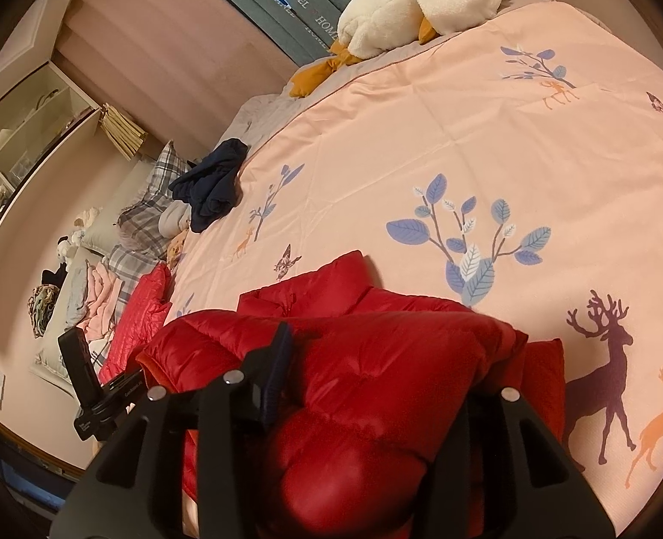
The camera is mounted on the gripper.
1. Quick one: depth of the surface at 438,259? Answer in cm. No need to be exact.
22 centimeters
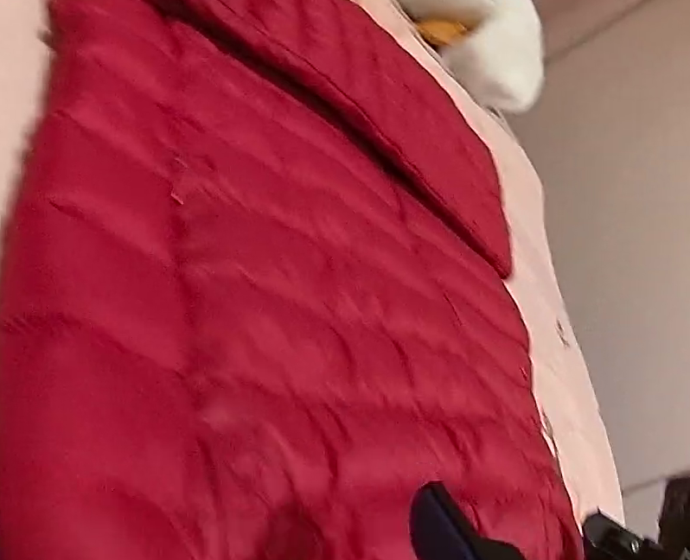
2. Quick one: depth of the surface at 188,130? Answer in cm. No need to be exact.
18 centimeters
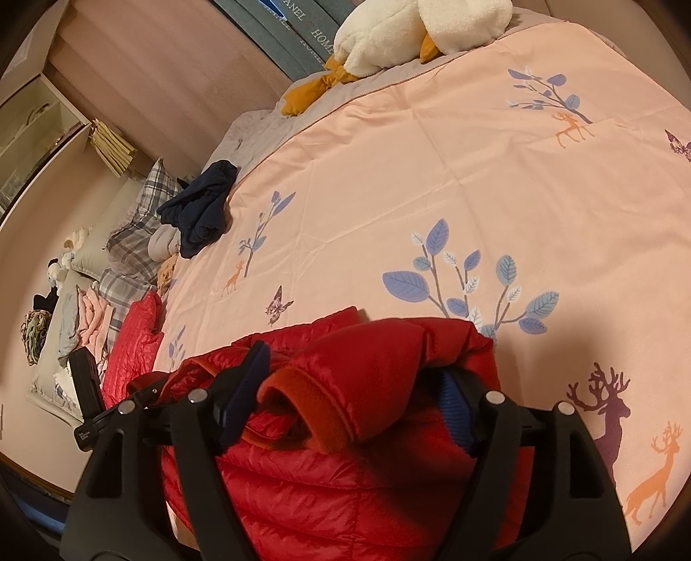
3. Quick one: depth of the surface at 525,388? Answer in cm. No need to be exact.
14 centimeters
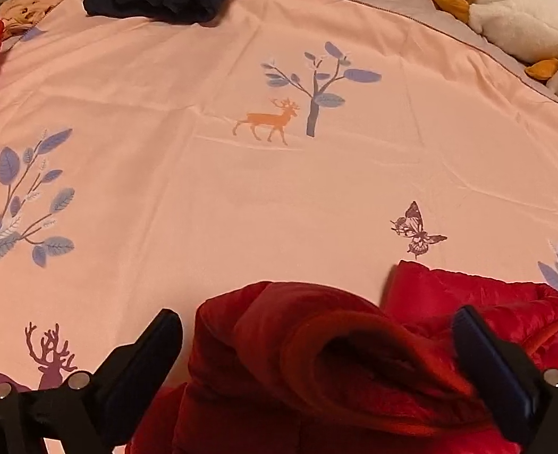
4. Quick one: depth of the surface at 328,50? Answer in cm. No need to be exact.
44 centimeters
